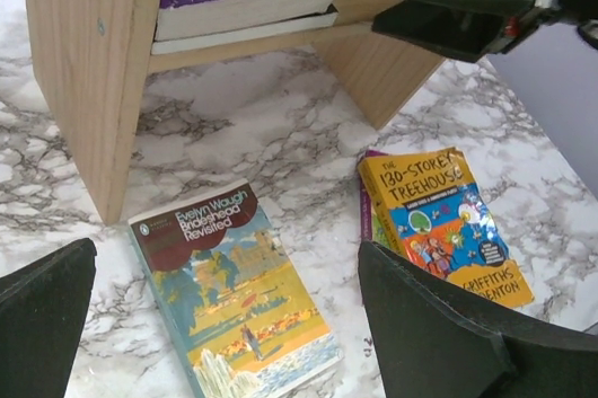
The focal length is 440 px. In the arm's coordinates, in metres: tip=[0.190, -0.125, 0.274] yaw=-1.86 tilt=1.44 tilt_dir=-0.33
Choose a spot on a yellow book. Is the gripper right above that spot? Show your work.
Yellow book: at (434, 214)
Spot straight below the gripper: (140, 382)
Offset right in the image ≈ 0.298 m
Offset up in the image ≈ 0.184 m
Image right, in the arm's axes = (cos(yaw), sin(yaw)) = (cos(-1.86), sin(-1.86)) = (-0.285, -0.958)
Image up, in the arm's axes = (-sin(yaw), cos(yaw)) = (0.958, -0.285)
Move = offset right × image right + offset up × image up = 0.298 × (-0.285, -0.958) + 0.184 × (0.958, -0.285) = (0.091, -0.338) m
New position = tip + move = (0.190, -0.125) + (0.091, -0.338) = (0.281, -0.463) m
Distance to move = √(0.091² + (-0.338)²) = 0.350 m
Lined up (within 0.02 m)? 0.350 ≥ 0.02, so no
